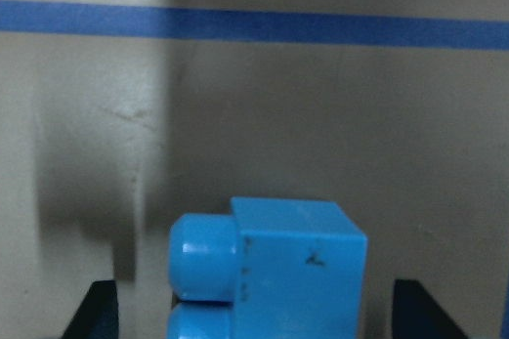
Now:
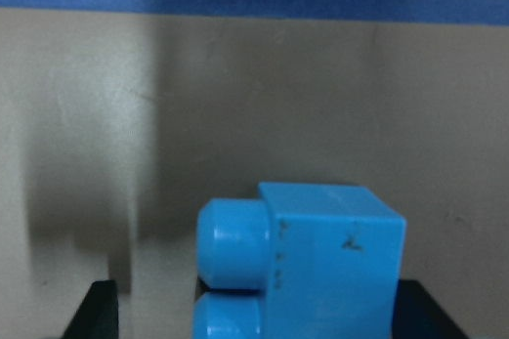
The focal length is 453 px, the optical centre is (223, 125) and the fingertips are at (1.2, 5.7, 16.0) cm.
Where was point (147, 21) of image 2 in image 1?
[121, 43]
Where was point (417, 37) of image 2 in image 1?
[382, 60]
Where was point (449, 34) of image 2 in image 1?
[414, 57]
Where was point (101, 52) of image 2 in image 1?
[76, 72]
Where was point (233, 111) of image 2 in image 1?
[206, 129]
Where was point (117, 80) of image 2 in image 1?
[93, 99]
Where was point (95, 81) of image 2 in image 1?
[72, 100]
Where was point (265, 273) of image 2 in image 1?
[232, 286]
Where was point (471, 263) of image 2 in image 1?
[440, 276]
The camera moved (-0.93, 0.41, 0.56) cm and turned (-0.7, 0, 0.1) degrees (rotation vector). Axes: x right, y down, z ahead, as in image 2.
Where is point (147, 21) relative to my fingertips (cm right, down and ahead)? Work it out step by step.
In image 1: (121, 43)
Lens distortion: small
Corrected for the turn = (121, 43) rotated by (0.7, 0, -0.1) degrees = (121, 37)
Parallax in x = 121 - 147 = -26 px
Pixels from centre = 121 - 223 = -102 px
Depth = (focal length * move right - pixels from centre * move ahead) / parallax = (453 * (-0.93) - (-102) * 0.56) / (-26) = (-421.29 - (-57.12)) / (-26) = -364.17 / (-26) = 14.0 cm
Right of the camera = (x - centre x) * depth / focal length = (147 - 223) * 14.0 / 453 = -2.3 cm
Down from the camera = (y - centre y) * depth / focal length = (21 - 125) * 14.0 / 453 = -3.2 cm
Offset = (right, down, depth) - fingertips = (-2.3, -3.2, 14.0) - (1.2, 5.7, 16.0) = (-3.5, -8.9, -2.0) cm
Between the fingers? no
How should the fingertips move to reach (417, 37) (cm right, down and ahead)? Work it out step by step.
In image 1: (382, 60)
Lens distortion: small
Corrected for the turn = (382, 60) rotated by (0.7, 0, -0.1) degrees = (382, 54)
Parallax in x = 382 - 417 = -35 px
Pixels from centre = 382 - 223 = 159 px
Depth = (focal length * move right - pixels from centre * move ahead) / parallax = (453 * (-0.93) - 159 * 0.56) / (-35) = (-421.29 - 89.04) / (-35) = -510.33 / (-35) = 14.6 cm
Right of the camera = (x - centre x) * depth / focal length = (417 - 223) * 14.6 / 453 = 6.3 cm
Down from the camera = (y - centre y) * depth / focal length = (37 - 125) * 14.6 / 453 = -2.8 cm
Offset = (right, down, depth) - fingertips = (6.3, -2.8, 14.6) - (1.2, 5.7, 16.0) = (5.1, -8.5, -1.4) cm
Between the fingers? no
